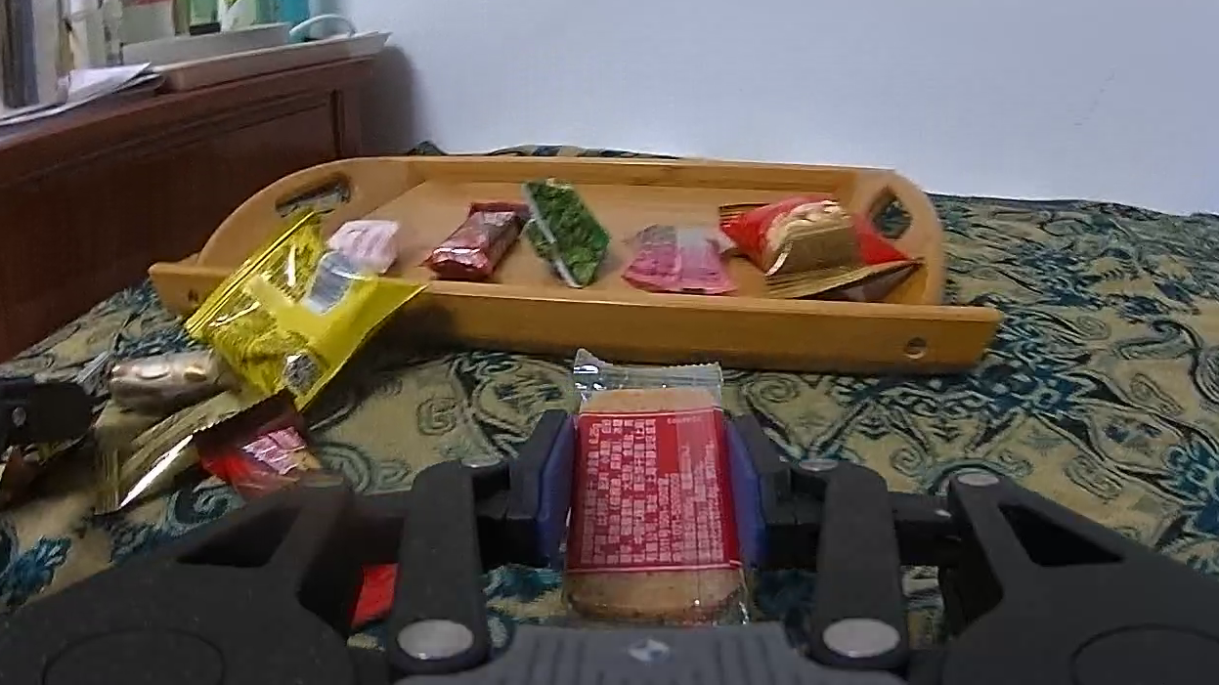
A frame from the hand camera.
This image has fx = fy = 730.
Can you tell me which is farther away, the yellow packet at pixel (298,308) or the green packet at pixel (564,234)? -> green packet
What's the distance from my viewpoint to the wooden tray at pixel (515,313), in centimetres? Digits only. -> 27.0
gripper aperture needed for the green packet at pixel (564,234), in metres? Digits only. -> 0.031
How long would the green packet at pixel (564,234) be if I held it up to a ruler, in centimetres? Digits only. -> 5.2
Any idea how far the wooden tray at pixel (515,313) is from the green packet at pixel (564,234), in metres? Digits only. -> 0.061
